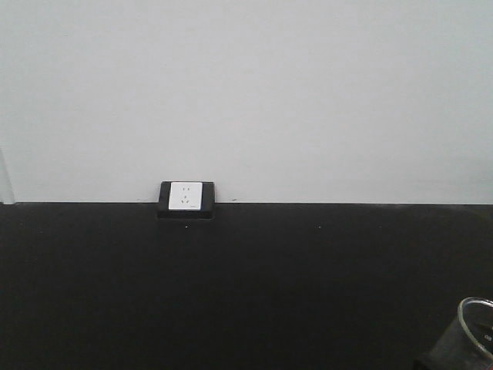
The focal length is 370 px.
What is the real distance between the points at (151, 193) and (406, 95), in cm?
73.9
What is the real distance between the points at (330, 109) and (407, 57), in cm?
21.8
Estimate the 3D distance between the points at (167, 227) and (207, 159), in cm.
21.2
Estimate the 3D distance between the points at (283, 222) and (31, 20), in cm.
77.1
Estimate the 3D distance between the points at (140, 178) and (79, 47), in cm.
35.7
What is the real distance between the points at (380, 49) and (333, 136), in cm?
23.8
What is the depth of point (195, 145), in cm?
100.3
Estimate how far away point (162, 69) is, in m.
0.921
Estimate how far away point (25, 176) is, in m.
1.029
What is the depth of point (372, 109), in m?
0.977
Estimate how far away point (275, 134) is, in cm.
99.2
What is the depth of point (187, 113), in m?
0.965
